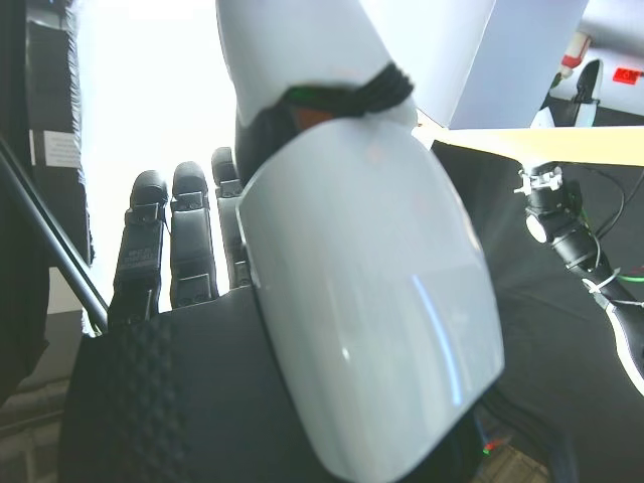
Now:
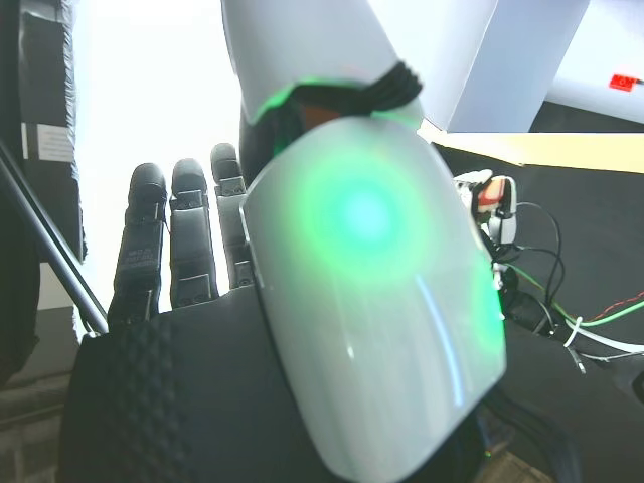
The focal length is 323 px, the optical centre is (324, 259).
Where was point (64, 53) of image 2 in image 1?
[69, 60]
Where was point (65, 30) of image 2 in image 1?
[70, 37]
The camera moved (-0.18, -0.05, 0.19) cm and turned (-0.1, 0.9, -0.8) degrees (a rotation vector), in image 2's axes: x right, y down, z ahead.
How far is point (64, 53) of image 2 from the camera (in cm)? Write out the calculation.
Same point in image 1: (69, 60)
Lens distortion: too large to triangulate
Depth ≈ 30.2 cm
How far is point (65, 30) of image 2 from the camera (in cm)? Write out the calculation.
Same point in image 1: (70, 37)
Lens distortion: too large to triangulate
Depth ≈ 29.4 cm
